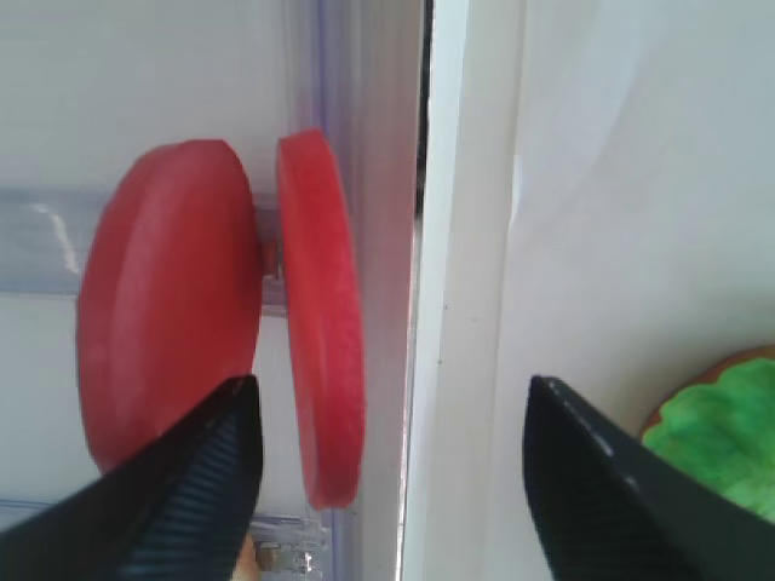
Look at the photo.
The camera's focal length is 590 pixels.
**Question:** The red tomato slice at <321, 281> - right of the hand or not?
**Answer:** no

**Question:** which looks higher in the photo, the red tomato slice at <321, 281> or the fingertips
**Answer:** the red tomato slice at <321, 281>

